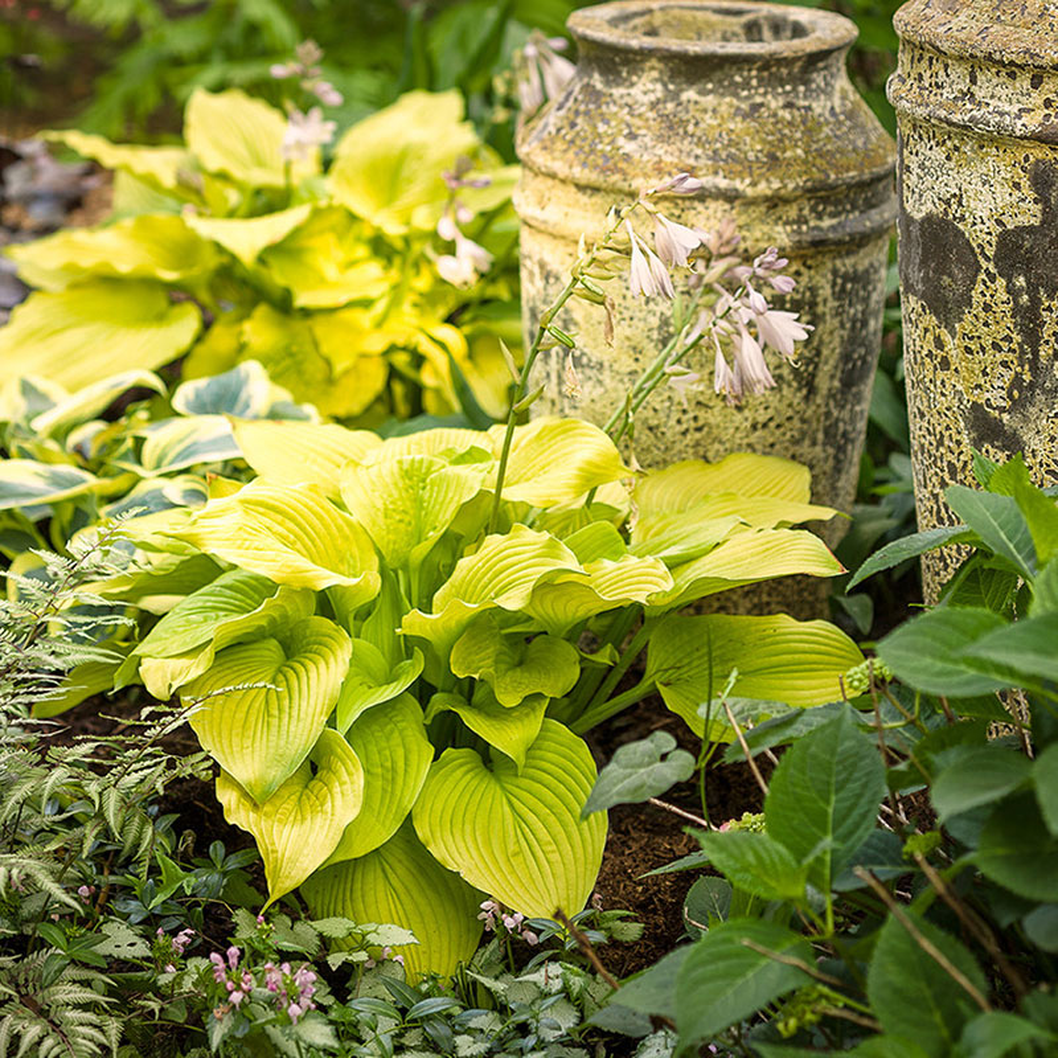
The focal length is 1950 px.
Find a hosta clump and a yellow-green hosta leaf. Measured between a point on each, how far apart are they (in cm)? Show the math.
Hosta clump: at (456, 652), depth ~ 166.9 cm
Yellow-green hosta leaf: at (115, 254), depth ~ 245.0 cm
Gap across the image ~ 64.2 cm
Depth gap = 245.0 - 166.9 = 78.1 cm
Distance = sqrt(gap across the image**2 + depth gap**2) = sqrt(64.2**2 + 78.1**2) = 101.1 cm
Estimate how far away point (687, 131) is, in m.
1.890
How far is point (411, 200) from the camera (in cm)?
248.6
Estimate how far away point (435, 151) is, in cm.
252.4
